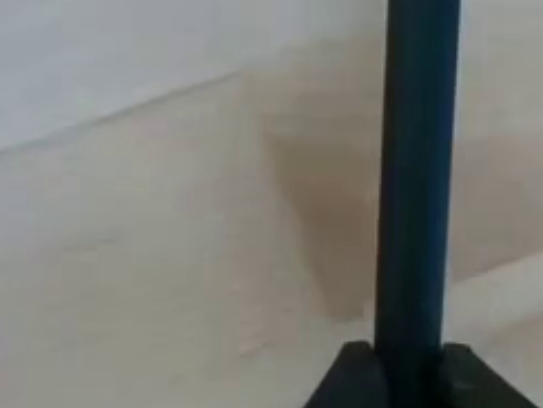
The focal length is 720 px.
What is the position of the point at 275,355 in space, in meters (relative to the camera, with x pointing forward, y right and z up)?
(0.129, 0.001, -0.028)

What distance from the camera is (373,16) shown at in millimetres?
125

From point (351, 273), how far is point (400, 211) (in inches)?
1.16

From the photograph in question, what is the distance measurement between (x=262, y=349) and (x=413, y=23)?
62 millimetres

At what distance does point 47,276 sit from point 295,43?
59 mm

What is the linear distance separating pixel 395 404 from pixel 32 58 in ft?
0.28

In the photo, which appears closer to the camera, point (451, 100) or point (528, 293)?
point (451, 100)

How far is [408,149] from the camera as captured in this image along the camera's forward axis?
0.331ft

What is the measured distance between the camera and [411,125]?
0.331 feet

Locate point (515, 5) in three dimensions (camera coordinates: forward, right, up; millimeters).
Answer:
(124, 43, 34)

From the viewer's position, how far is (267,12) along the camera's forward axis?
0.412ft

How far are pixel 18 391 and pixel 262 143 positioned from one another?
0.205 ft

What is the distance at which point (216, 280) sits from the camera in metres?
0.13

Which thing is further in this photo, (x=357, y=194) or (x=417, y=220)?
(x=357, y=194)

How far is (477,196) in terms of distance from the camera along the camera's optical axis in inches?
4.96

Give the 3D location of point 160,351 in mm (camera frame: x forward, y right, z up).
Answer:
(130, -20, -27)

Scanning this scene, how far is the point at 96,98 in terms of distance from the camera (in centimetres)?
12.8

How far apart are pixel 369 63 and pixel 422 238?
39mm

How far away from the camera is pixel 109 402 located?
13.1 centimetres

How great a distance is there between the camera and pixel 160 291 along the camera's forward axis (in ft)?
0.42

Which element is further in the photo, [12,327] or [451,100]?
[12,327]
